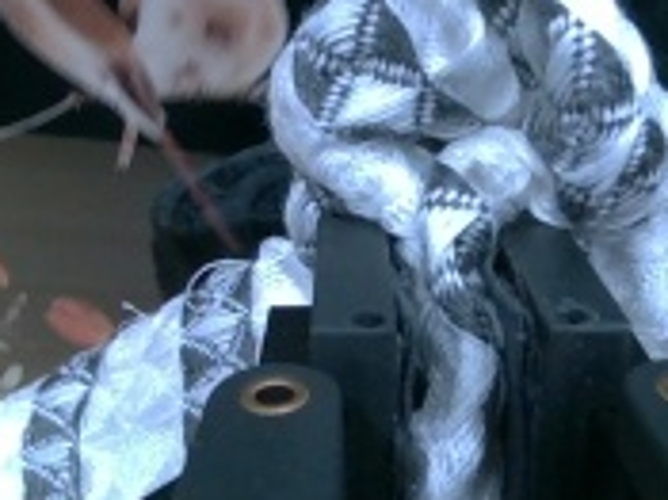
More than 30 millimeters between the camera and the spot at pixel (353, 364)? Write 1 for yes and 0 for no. 1
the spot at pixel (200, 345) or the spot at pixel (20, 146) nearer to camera spot at pixel (200, 345)
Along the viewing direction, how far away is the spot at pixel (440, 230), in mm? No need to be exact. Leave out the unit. 89
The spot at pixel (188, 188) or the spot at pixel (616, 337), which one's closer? spot at pixel (616, 337)
